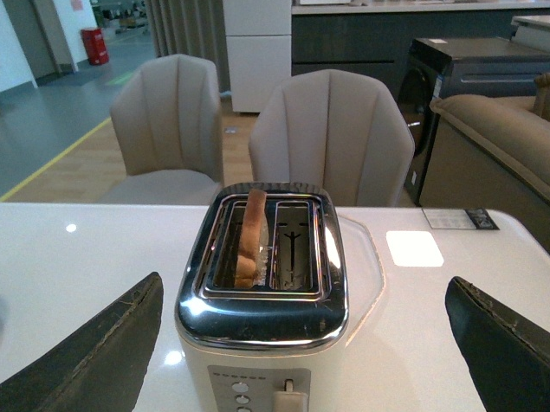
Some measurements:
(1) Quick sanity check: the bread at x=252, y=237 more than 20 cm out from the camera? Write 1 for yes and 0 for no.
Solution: 1
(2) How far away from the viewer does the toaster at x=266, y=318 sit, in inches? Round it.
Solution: About 11 in
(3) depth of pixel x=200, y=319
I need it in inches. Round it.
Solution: About 11 in
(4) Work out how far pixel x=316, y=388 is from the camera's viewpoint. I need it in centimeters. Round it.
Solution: About 29 cm
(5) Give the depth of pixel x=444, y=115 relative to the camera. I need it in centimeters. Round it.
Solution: About 161 cm
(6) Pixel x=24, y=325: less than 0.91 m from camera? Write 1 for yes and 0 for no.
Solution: 1
